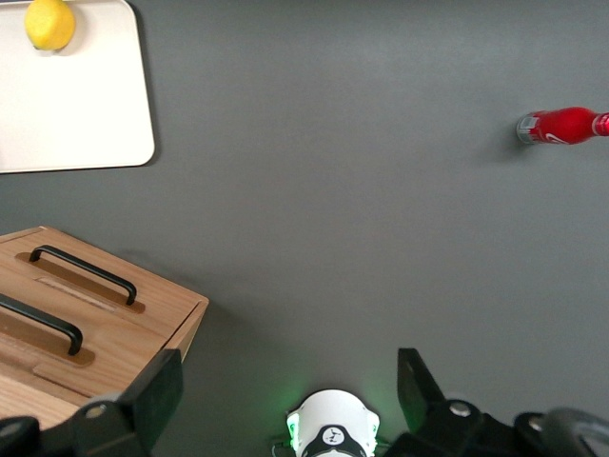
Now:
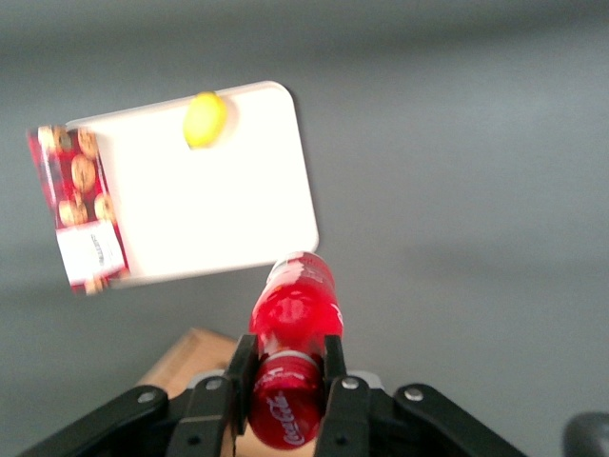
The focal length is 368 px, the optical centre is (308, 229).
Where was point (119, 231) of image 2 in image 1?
out of view
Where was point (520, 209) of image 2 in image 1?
[324, 143]
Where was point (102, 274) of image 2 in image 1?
out of view
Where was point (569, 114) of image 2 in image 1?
[368, 64]
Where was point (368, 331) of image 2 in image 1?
[193, 238]
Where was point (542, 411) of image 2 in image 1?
[336, 323]
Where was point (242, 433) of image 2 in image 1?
on the gripper
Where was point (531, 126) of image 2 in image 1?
[337, 70]
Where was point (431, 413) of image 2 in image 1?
on the gripper
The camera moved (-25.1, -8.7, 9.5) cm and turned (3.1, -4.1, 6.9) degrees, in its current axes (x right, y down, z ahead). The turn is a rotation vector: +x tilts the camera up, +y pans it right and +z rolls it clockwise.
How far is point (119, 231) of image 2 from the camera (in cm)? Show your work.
In image 1: out of view, so can't triangulate
Depth ≈ 57.8 cm
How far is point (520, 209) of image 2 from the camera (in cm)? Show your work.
In image 1: (324, 143)
Lens distortion: small
Corrected for the turn = (324, 143) rotated by (-3.1, 4.1, -6.9) degrees = (341, 161)
Parallax in x = 341 - 520 = -179 px
Pixels from centre = 341 - 308 = 33 px
Depth = (focal length × move right - pixels from centre × move ahead) / parallax = (368 × (-25.1) - 33 × 9.5) / (-179) = (-9236.8 - 313.5) / (-179) = -9550.3 / (-179) = 53.4 cm
